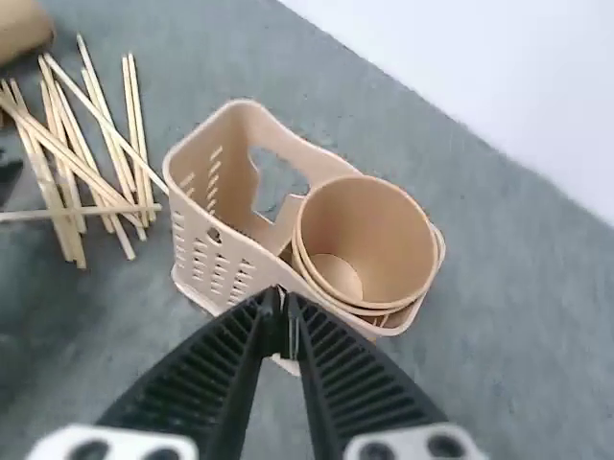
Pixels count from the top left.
Of the spot at pixel column 421, row 139 and the spot at pixel column 76, row 216, the lower depth value goes to the spot at pixel column 76, row 216.
Measured from the camera, the spot at pixel column 497, row 140 is 51.7 centimeters away.
From the viewpoint of this photo, the spot at pixel column 554, row 125 is 47.2 centimeters away.
Seen from the camera, the spot at pixel column 541, row 271 lies at a depth of 44.3 centimeters.
The estimated distance from the spot at pixel column 554, row 125 to the spot at pixel column 497, row 140 is 6.1 centimeters.
The spot at pixel column 421, row 139 lies at a distance from the spot at pixel column 541, row 271 of about 18.7 centimeters.
The estimated depth of the spot at pixel column 552, row 92 from the camera is 45.1 centimeters.
